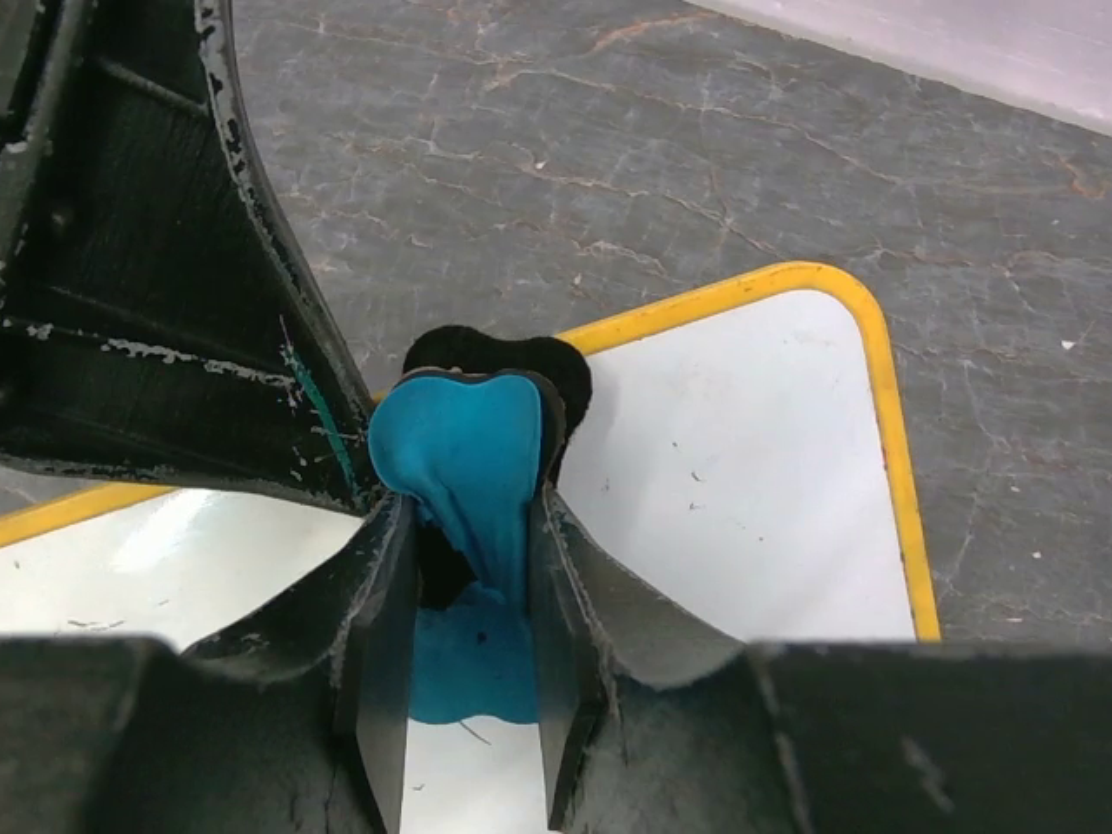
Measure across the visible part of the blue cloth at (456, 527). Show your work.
Physical size ~ 6.5 cm
Endpoints: (456, 381), (456, 720)
Size in pixels = 720 - 381 = 339 px
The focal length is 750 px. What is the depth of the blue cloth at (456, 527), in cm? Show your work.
Depth = focal length * physical size / size in pixels = 750 * 6.5 / 339 = 14.4 cm
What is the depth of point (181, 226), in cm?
11.7
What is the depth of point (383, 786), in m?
0.088
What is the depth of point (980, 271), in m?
0.334
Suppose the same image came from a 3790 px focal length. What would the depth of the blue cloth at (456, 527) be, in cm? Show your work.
Depth = focal length * physical size / size in pixels = 3790 * 6.5 / 339 = 72.7 cm
